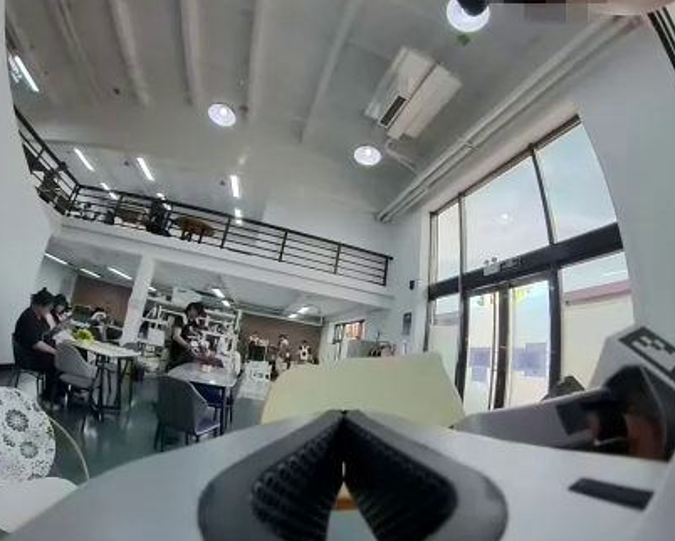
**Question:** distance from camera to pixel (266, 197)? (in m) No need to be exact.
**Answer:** 5.54 metres.

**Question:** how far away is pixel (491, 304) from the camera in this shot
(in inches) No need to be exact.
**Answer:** 135 inches.

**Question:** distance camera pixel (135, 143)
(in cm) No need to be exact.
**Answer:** 423 centimetres.

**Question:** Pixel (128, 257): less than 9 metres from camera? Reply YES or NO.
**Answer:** YES.

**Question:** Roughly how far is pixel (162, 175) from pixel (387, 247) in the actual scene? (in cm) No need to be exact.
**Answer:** 555 centimetres.

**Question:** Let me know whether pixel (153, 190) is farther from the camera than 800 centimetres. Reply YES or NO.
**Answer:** NO.

